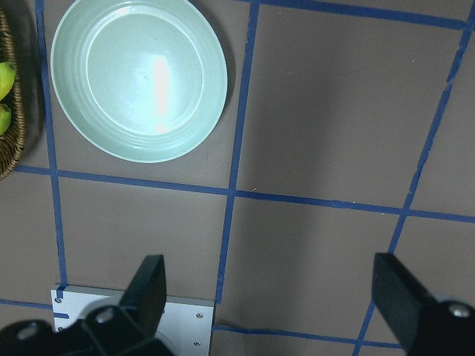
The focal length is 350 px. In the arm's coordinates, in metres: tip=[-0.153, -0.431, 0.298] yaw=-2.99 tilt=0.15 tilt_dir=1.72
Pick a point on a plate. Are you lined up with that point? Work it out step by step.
Plate: pixel (139, 74)
Going straight down, the gripper lands at: (257, 127)
Offset right in the image ≈ -0.138 m
Offset up in the image ≈ 0.067 m
Image right, in the arm's axes = (cos(yaw), sin(yaw)) = (cos(-2.99), sin(-2.99)) = (-0.989, -0.151)
Image up, in the arm's axes = (-sin(yaw), cos(yaw)) = (0.151, -0.989)
Move = offset right × image right + offset up × image up = -0.138 × (-0.989, -0.151) + 0.067 × (0.151, -0.989) = (0.147, -0.045) m
New position = tip + move = (-0.153, -0.431) + (0.147, -0.045) = (-0.006, -0.476) m
Distance to move = √(0.147² + (-0.045)²) = 0.154 m
Lined up (within 0.02 m)? 0.154 ≥ 0.02, so no
